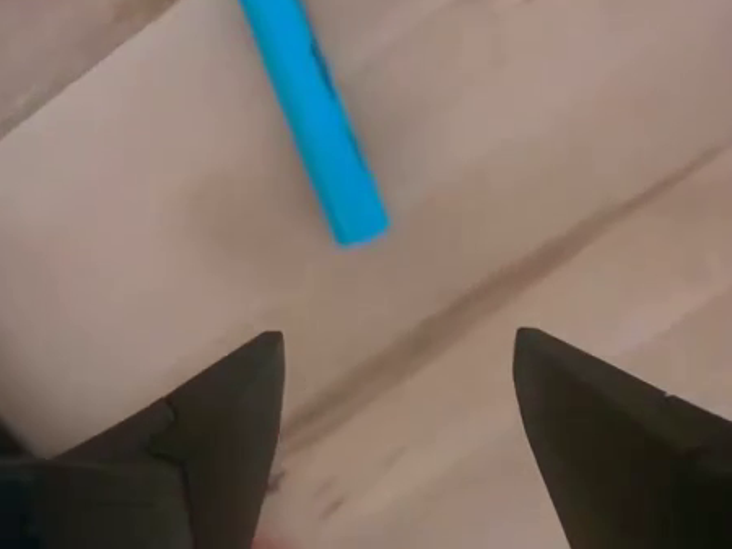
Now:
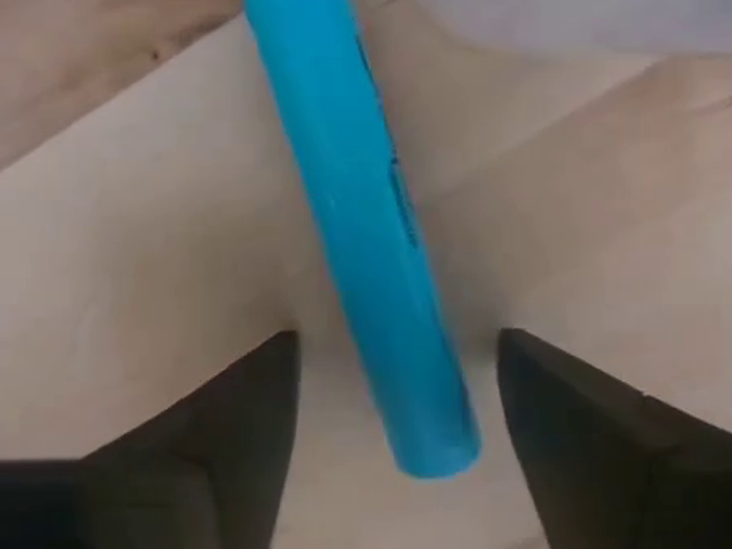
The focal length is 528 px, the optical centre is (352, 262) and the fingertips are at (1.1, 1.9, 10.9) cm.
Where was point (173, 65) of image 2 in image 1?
[181, 5]
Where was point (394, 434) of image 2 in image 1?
[329, 219]
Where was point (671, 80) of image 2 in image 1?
out of view
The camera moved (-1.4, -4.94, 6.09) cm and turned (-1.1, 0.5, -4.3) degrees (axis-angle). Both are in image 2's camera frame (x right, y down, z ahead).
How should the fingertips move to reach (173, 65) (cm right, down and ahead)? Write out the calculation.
Same point in image 1: (181, 5)
Lens distortion: small
With the camera's turn undone = (181, 5) rotated by (1.1, -0.5, 4.3) degrees = (195, -21)
Shift in y = -21 - 65 = -86 px
Pixels from centre = -21 - 262 = -283 px
Depth = (focal length * move down - pixels from centre * move ahead) / shift = (528 * (-4.94) - (-283) * 6.09) / (-86) = (-2608.32 - (-1723.47)) / (-86) = -884.85 / (-86) = 10.3 cm
Right of the camera = (x - centre x) * depth / focal length = (173 - 352) * 10.3 / 528 = -3.5 cm
Down from the camera = (y - centre y) * depth / focal length = (65 - 262) * 10.3 / 528 = -3.8 cm
From the fingertips = (right, down, depth) - fingertips = (-3.5, -3.8, 10.3) - (1.1, 1.9, 10.9) = (-4.6, -5.7, -0.6) cm
Between the fingers? no
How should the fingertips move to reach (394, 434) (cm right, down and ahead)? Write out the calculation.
Same point in image 1: (329, 219)
Lens distortion: small
With the camera's turn undone = (329, 219) rotated by (1.1, -0.5, 4.3) degrees = (328, 207)
Shift in y = 207 - 434 = -227 px
Pixels from centre = 207 - 262 = -55 px
Depth = (focal length * move down - pixels from centre * move ahead) / shift = (528 * (-4.94) - (-55) * 6.09) / (-227) = (-2608.32 - (-334.95)) / (-227) = -2273.37 / (-227) = 10.0 cm
Right of the camera = (x - centre x) * depth / focal length = (394 - 352) * 10.0 / 528 = 0.8 cm
Down from the camera = (y - centre y) * depth / focal length = (434 - 262) * 10.0 / 528 = 3.3 cm
From the fingertips = (right, down, depth) - fingertips = (0.8, 3.3, 10.0) - (1.1, 1.9, 10.9) = (-0.3, 1.4, -0.9) cm
Between the fingers? maybe
